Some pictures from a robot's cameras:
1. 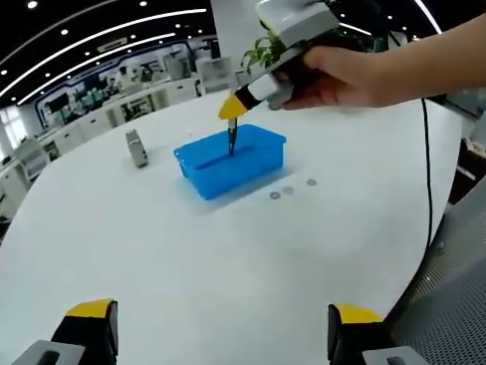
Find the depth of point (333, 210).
It's about 27.0 centimetres away.
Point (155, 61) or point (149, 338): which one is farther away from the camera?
The farther one is point (155, 61).
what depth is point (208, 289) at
It's roughly 19.4 centimetres from the lens.
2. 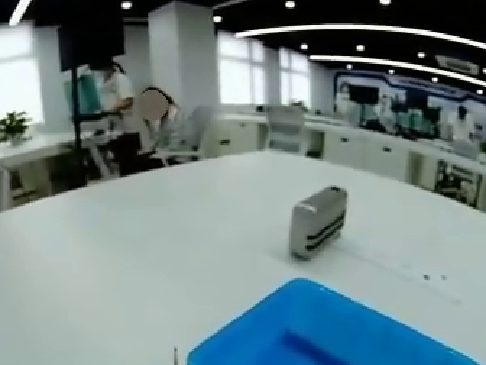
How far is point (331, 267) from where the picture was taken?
Maybe 34.9 centimetres.
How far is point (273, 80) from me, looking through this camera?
Point (273, 80) sits about 632.2 centimetres away.
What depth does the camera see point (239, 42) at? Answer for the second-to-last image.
It's about 290.6 centimetres away.
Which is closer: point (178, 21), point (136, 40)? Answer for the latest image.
It's point (178, 21).
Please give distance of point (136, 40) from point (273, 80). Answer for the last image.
About 295.8 centimetres apart.
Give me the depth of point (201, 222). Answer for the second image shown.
45.7 centimetres.
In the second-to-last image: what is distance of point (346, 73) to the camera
Approximately 16.3 centimetres.
